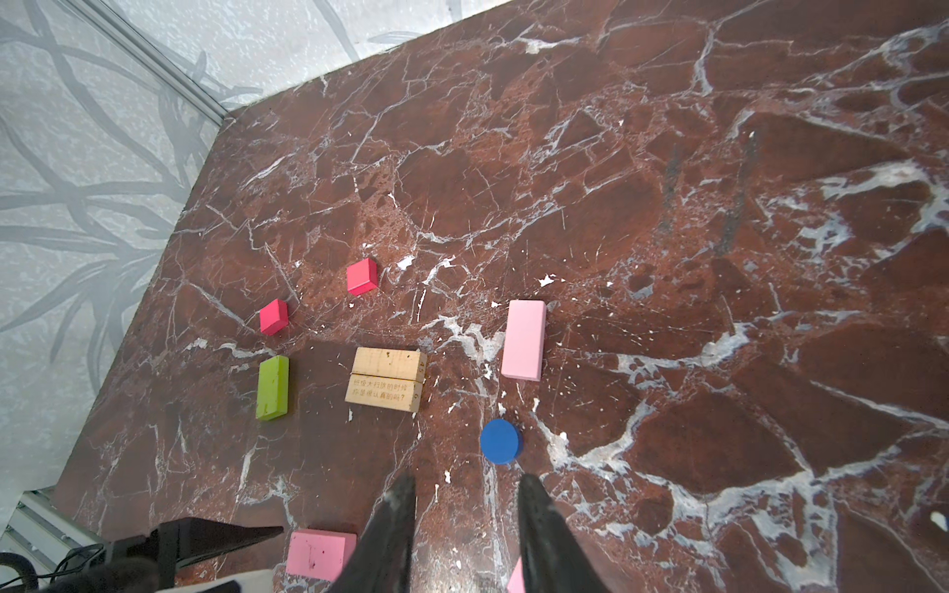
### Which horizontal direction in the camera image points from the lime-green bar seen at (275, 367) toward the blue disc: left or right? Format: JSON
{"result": "right"}

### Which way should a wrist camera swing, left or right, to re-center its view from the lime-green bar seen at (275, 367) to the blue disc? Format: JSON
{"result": "right"}

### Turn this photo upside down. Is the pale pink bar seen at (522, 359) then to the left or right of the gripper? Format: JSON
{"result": "left"}

